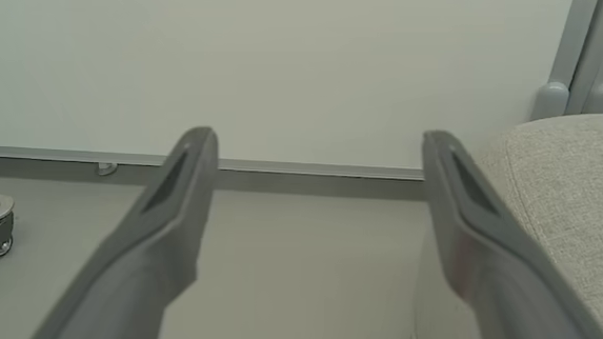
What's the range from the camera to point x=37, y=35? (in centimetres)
about 67.5 cm
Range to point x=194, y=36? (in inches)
about 26.1 in
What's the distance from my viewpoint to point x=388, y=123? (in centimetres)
about 72.8 cm
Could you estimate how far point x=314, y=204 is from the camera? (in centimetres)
about 82.0 cm
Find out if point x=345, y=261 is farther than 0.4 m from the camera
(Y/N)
Y
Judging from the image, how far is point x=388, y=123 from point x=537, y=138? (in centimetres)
about 33.6 cm
